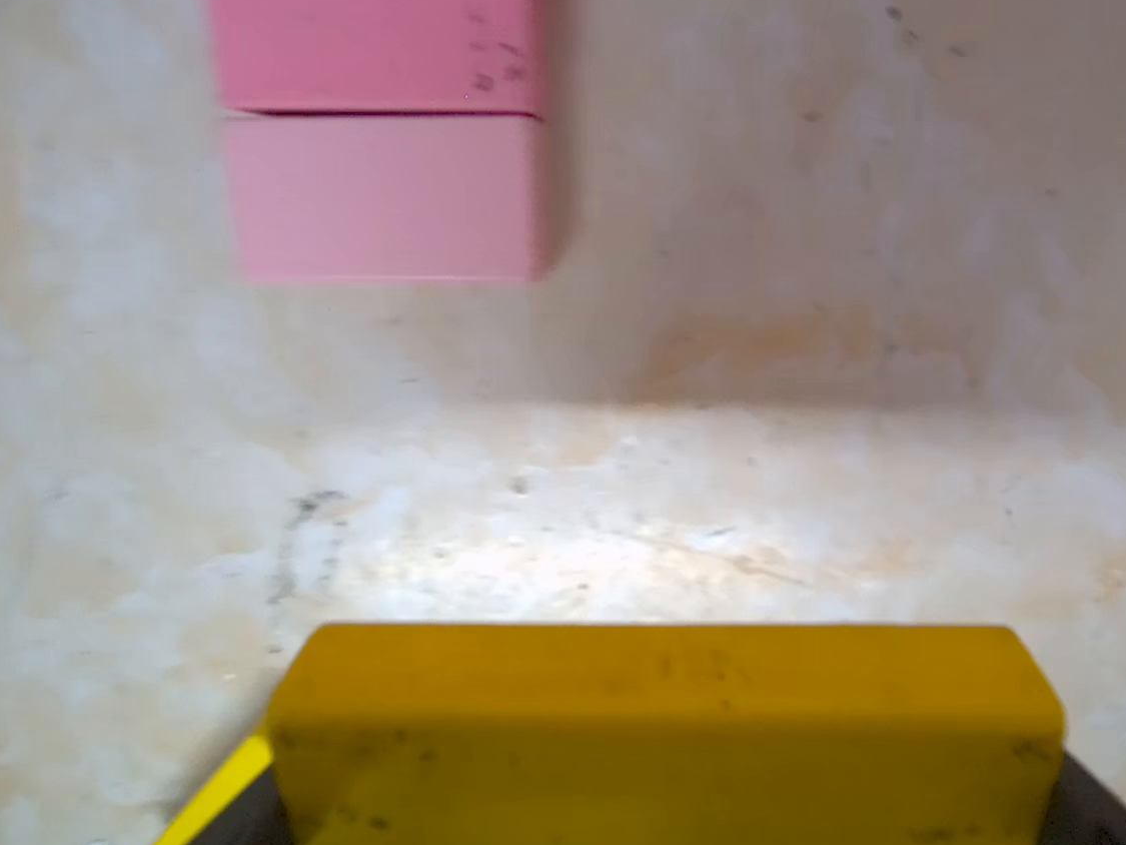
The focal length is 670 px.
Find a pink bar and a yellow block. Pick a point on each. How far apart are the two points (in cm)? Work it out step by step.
Pink bar: pixel (379, 19), depth ≈ 12.4 cm
Yellow block: pixel (486, 758), depth ≈ 7.6 cm
Difference across the image ≈ 10.7 cm
Depth difference = 12.4 − 7.6 = 4.8 cm
Distance = √(difference across the image² + depth difference²) = √(10.7² + 4.8²) = 11.7 cm
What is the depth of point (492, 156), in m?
0.128
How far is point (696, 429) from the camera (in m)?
0.153
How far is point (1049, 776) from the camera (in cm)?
7.8
